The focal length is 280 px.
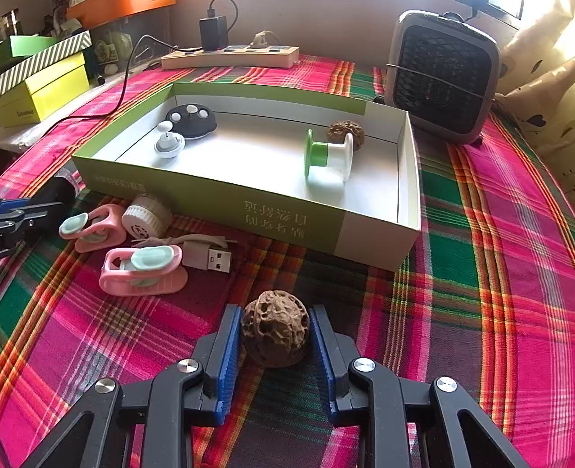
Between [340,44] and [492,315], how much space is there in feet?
1.839

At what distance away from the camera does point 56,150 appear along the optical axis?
0.789 feet

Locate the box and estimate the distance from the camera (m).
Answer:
[229, 202], 0.144 m

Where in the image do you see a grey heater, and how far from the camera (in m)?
(441, 76), 0.209 m

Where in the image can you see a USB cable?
(207, 256)

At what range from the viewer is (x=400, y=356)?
11.5cm

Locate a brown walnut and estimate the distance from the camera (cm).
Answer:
(275,329), 10.1 cm

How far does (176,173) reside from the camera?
139mm

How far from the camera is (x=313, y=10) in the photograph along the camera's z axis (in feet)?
1.434

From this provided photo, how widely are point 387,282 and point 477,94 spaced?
0.216 meters

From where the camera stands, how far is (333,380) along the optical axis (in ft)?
0.236

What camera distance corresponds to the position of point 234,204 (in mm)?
144

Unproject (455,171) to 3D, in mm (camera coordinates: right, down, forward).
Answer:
(157, -59, 219)

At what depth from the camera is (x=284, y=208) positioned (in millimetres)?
134

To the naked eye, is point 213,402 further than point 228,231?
No

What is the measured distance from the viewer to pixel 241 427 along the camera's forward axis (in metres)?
0.093

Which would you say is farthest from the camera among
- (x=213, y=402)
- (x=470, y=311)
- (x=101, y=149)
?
(x=101, y=149)

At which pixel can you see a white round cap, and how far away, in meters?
(146, 220), 0.135 meters

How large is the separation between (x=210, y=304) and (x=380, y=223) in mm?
90

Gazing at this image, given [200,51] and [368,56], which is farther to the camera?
[368,56]

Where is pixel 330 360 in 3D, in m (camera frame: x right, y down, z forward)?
(0.014, 0.040, 0.081)

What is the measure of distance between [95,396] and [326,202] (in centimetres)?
16.1
